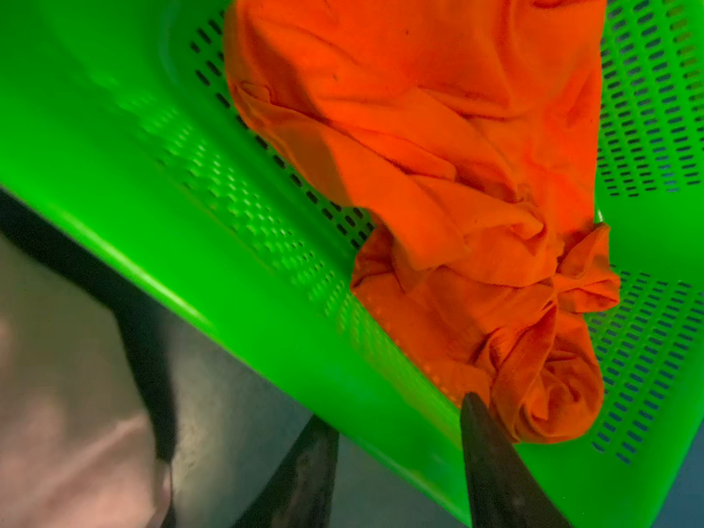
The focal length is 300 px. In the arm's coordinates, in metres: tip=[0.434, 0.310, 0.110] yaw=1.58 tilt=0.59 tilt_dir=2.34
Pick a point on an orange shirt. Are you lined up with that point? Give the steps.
Orange shirt: at (450, 183)
Where the gripper would land: (389, 418)
Error right in the image ≈ 0.042 m
Error up in the image ≈ 0.075 m
Image right, in the arm's axes = (cos(yaw), sin(yaw)) = (cos(1.58), sin(1.58)) = (-0.009, 1.000)
Image up, in the arm's axes = (-sin(yaw), cos(yaw)) = (-1.000, -0.009)
Move = error right · image right + error up · image up = 0.042 · (-0.009, 1.000) + 0.075 · (-1.000, -0.009) = (-0.075, 0.041) m
Goal = tip + move = (0.434, 0.310) + (-0.075, 0.041) = (0.359, 0.351) m
Distance to move = √((-0.075)² + 0.041²) = 0.085 m
Lined up (within 0.02 m)? 0.085 ≥ 0.02, so no
